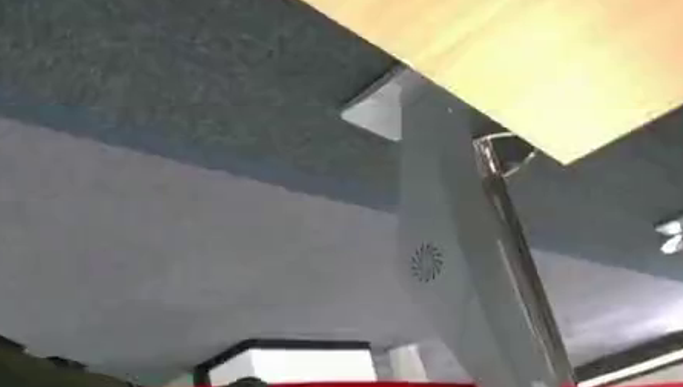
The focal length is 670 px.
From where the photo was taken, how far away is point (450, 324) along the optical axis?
4.779 feet

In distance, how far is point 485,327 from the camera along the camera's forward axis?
1.391 metres

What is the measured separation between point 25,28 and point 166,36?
270 mm

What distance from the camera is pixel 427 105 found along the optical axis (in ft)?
5.510

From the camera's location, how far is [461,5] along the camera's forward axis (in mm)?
421

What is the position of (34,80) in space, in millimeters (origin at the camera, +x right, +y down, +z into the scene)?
(-657, -239, 1451)

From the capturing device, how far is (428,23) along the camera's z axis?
430 millimetres

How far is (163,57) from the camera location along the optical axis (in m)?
1.485

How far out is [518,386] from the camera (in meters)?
1.322

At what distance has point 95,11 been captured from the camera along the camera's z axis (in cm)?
133.1

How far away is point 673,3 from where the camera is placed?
1.536 ft

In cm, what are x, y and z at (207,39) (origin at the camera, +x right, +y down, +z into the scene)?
(-28.7, -32.9, 146.8)

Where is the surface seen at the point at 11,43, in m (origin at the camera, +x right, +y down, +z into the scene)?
(-0.655, -0.295, 1.351)
